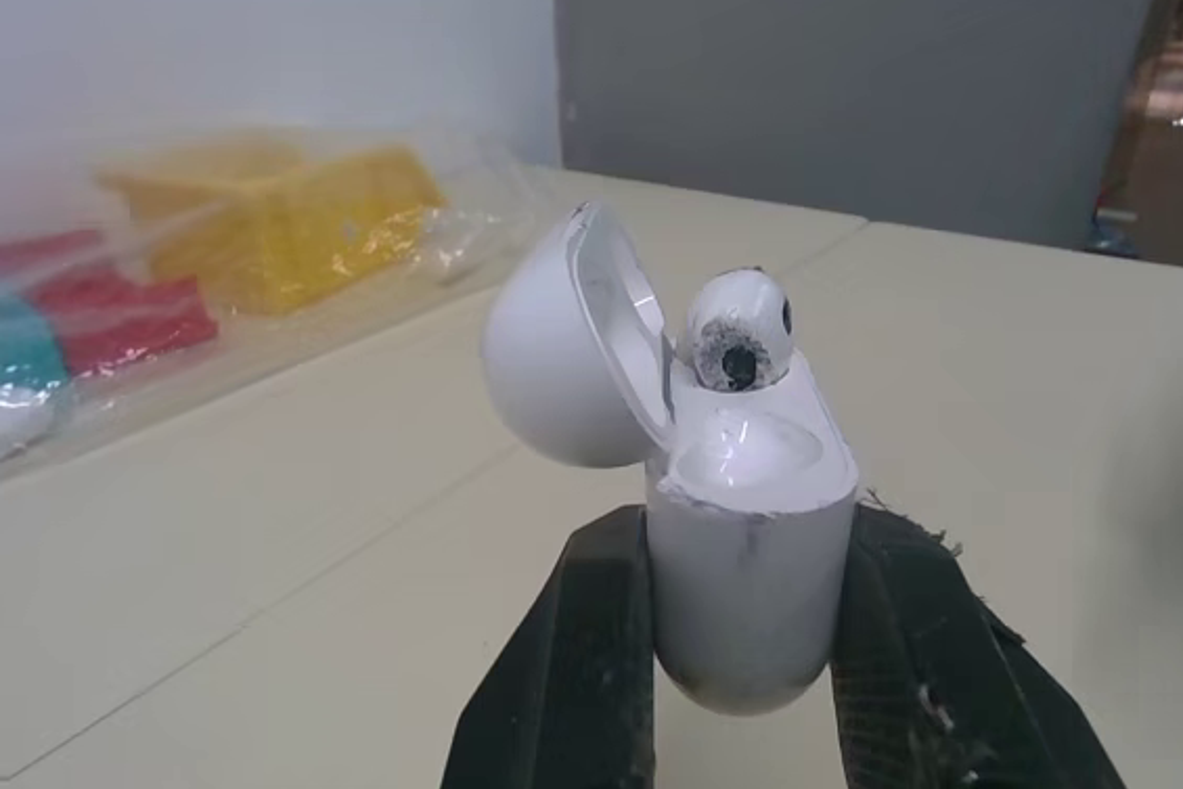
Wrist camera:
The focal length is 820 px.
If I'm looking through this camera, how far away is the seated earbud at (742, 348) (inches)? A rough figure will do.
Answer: 3
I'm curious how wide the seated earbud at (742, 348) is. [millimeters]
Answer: 10
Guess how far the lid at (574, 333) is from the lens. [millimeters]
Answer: 71
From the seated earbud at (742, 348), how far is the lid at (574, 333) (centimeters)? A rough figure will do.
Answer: 2
